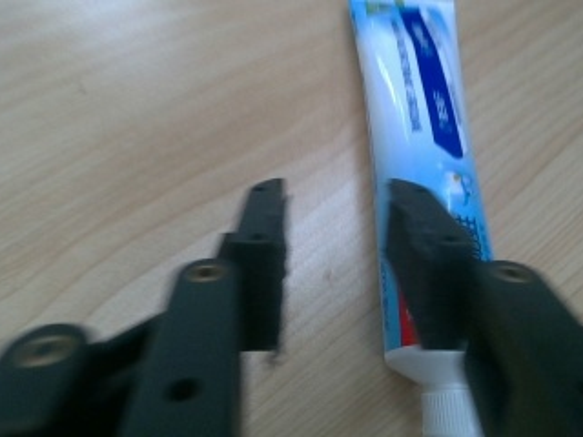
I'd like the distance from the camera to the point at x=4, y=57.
Approximately 18.9 centimeters

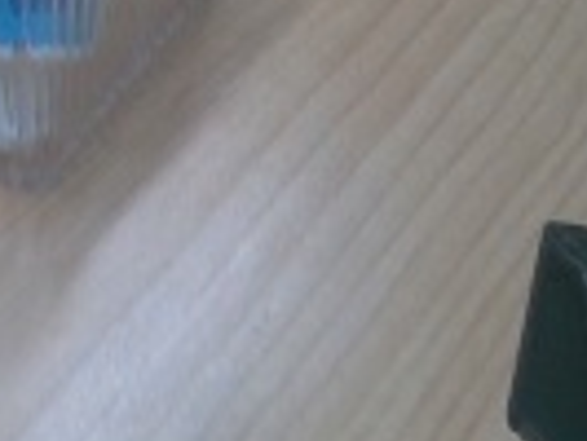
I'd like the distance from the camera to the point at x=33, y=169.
Approximately 22.7 centimeters

